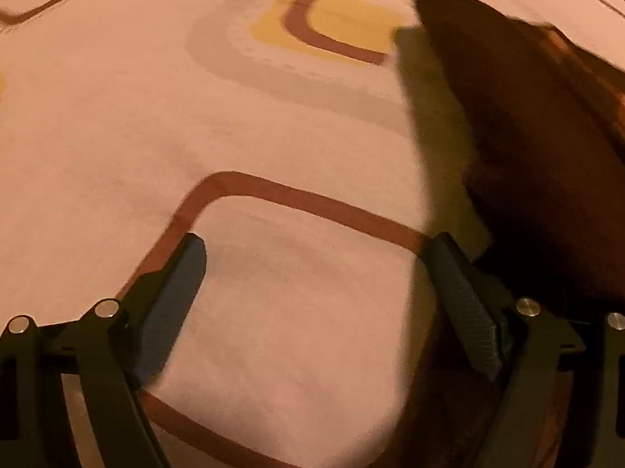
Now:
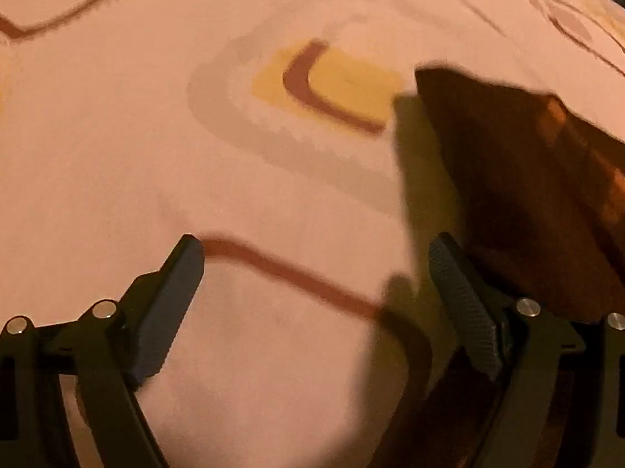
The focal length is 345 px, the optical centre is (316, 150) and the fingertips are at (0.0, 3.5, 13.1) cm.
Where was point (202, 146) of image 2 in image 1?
[207, 91]
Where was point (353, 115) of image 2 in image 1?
[356, 50]
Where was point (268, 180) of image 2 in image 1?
[276, 114]
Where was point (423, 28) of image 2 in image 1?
out of view
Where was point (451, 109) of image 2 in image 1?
[452, 33]
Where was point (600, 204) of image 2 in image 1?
[611, 120]
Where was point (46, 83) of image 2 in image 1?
[46, 58]
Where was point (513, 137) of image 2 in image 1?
[517, 56]
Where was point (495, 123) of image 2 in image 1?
[497, 47]
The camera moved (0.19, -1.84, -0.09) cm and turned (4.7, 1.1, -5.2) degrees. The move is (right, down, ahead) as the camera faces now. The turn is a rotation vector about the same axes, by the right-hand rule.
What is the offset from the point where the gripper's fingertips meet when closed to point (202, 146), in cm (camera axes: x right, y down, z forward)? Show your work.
Same point in image 1: (207, 91)
Lens distortion: too large to triangulate
Depth by eye ~ 15.3 cm
Right of the camera ~ -5.3 cm
Down from the camera ~ -0.2 cm
Offset = (right, down, depth) - fingertips = (-5.3, -0.2, 15.3) - (0.0, 3.5, 13.1) = (-5.3, -3.7, 2.2) cm
Between the fingers? no
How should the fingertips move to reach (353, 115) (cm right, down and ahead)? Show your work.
Same point in image 1: (356, 50)
Lens distortion: too large to triangulate
Depth by eye ~ 18.2 cm
Right of the camera = (x - centre x) * depth / focal length = (353 - 316) * 18.2 / 345 = 2.0 cm
Down from the camera = (y - centre y) * depth / focal length = (115 - 150) * 18.2 / 345 = -1.8 cm
Offset = (right, down, depth) - fingertips = (2.0, -1.8, 18.2) - (0.0, 3.5, 13.1) = (2.0, -5.3, 5.1) cm
Between the fingers? no
